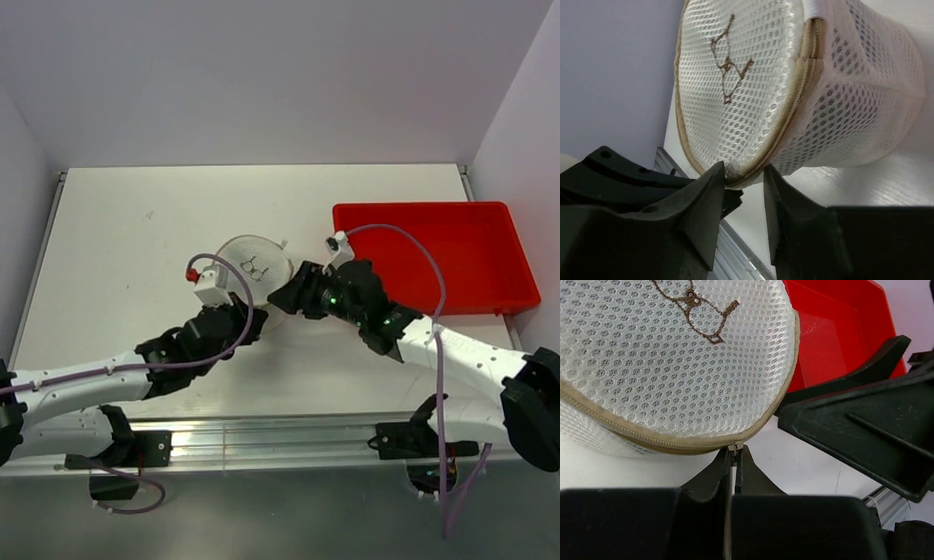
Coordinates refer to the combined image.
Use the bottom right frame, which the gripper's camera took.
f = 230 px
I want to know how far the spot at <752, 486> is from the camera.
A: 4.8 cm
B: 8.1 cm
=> B
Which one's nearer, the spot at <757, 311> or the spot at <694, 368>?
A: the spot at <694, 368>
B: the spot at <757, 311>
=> A
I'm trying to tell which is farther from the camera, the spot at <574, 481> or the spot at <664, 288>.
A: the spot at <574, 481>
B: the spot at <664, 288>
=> A
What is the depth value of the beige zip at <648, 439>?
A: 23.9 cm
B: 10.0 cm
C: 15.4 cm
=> B
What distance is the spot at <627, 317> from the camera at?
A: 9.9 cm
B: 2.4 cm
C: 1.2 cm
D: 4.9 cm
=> A
